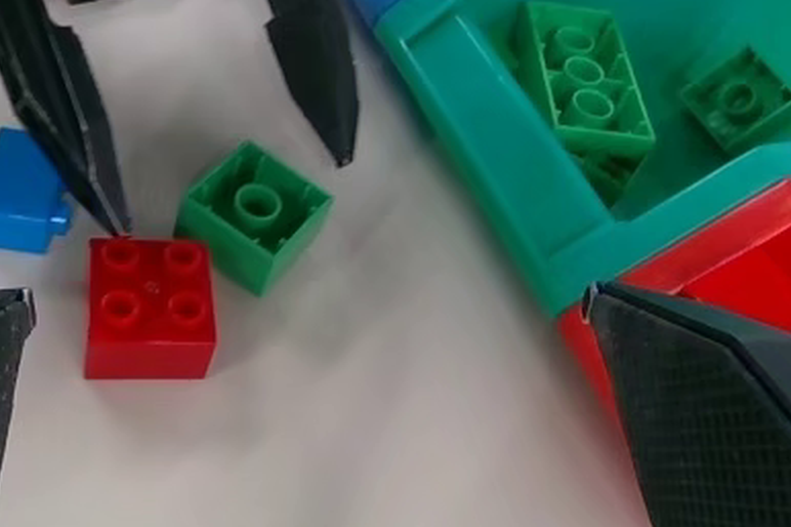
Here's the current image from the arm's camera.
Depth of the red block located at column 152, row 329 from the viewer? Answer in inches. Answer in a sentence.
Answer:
Seen from the camera, the red block located at column 152, row 329 lies at a depth of 7.7 inches.
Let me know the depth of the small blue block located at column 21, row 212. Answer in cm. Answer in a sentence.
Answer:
Relative to the camera, the small blue block located at column 21, row 212 sits at a depth of 20.8 centimetres.
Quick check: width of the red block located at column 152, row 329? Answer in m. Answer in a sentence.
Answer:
From the image, the width of the red block located at column 152, row 329 is estimated at 0.029 metres.
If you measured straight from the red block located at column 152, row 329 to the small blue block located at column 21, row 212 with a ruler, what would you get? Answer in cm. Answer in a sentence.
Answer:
The real-world distance between the red block located at column 152, row 329 and the small blue block located at column 21, row 212 is approximately 4.7 centimetres.
